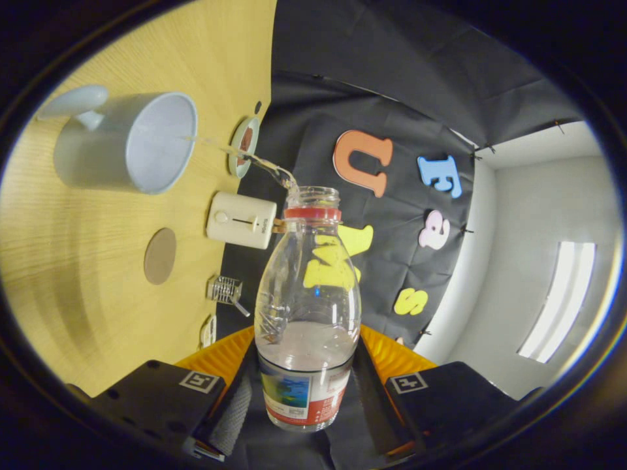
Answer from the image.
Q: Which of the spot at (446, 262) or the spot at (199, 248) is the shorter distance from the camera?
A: the spot at (199, 248)
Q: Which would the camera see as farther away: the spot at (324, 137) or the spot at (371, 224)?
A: the spot at (371, 224)
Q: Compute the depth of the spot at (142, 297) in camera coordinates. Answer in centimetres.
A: approximately 22 cm
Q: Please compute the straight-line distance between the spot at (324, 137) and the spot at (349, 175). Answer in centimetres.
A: approximately 22 cm
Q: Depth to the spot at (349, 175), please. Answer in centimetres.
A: approximately 90 cm
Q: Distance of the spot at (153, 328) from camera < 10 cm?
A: nope
